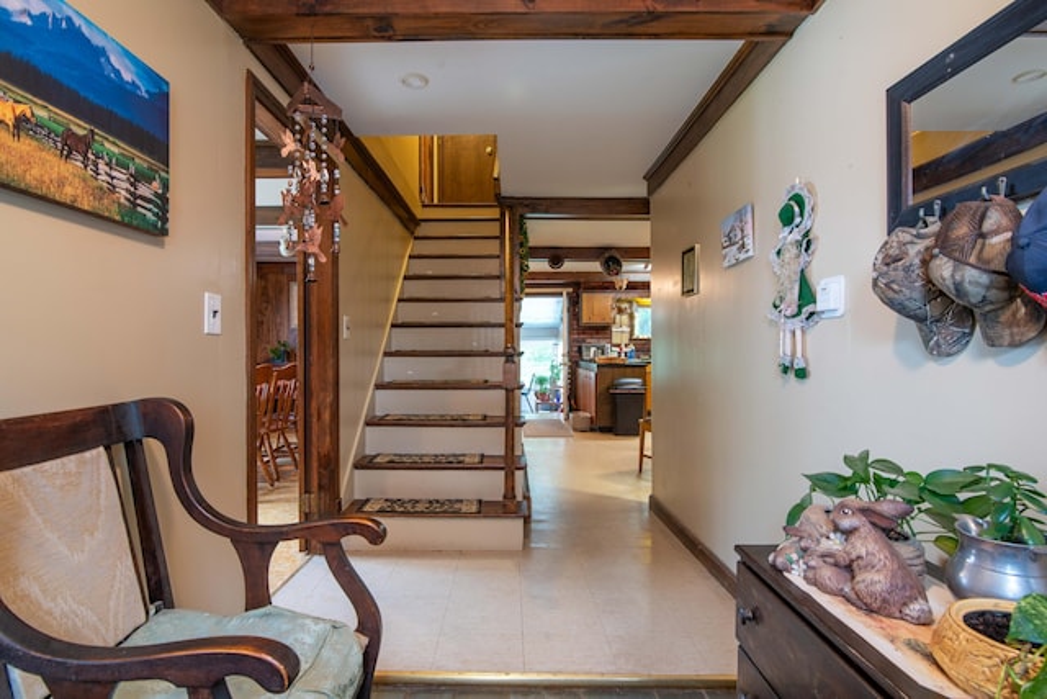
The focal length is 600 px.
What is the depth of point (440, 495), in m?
2.852
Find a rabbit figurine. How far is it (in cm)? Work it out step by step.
Pixel: (879, 562)
Edge pixels: (851, 498), (910, 622)
Size in pixels = √((910 - 851)² + (622 - 498)²) = 137 px
Real size ≈ 25.5 cm
Depth = focal length × real size / size in pixels = 600 × 25.5 / 137 = 111.7 cm
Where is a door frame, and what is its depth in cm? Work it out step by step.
Pixel: (310, 349)
Edge pixels: (247, 71), (316, 516)
Size in pixels = √((316 - 247)² + (516 - 71)²) = 450 px
Real size ≈ 194.1 cm
Depth = focal length × real size / size in pixels = 600 × 194.1 / 450 = 258.8 cm
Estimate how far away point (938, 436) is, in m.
1.345
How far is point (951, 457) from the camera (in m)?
1.319
